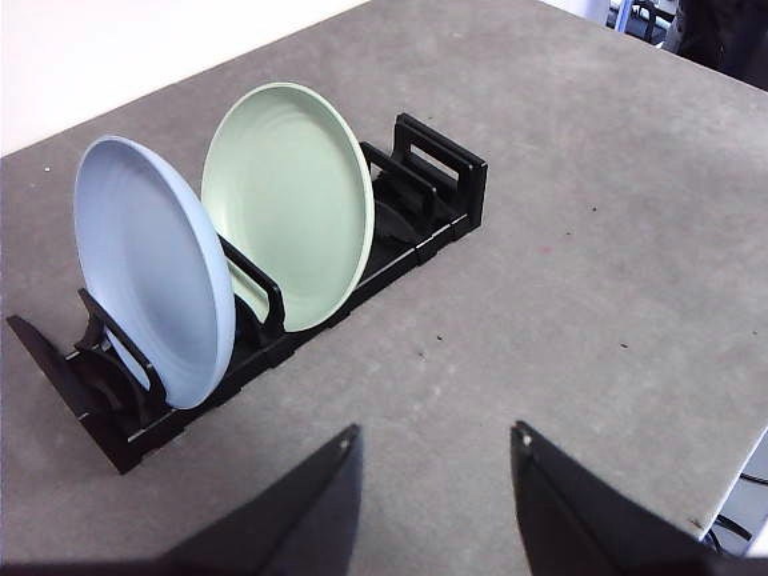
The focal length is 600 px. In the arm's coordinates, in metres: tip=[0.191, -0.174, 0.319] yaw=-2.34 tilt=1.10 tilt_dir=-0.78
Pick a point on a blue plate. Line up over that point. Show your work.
Blue plate: at (144, 267)
Spot straight below the gripper: below the picture
Gap right in the picture ≈ -0.227 m
Gap up in the picture ≈ 0.287 m
Picture right, in the arm's axes = (cos(yaw), sin(yaw)) = (cos(-2.34), sin(-2.34)) = (-0.696, -0.718)
Picture up, in the arm's axes = (-sin(yaw), cos(yaw)) = (0.718, -0.696)
Move = gap right × picture right + gap up × picture up = -0.227 × (-0.696, -0.718) + 0.287 × (0.718, -0.696) = (0.364, -0.037) m
Target = tip + move = (0.191, -0.174) + (0.364, -0.037) = (0.555, -0.211) m
Length of the move = √(0.364² + (-0.037)²) = 0.366 m
Lined up before moving (within 0.02 m)? 0.366 ≥ 0.02, so no
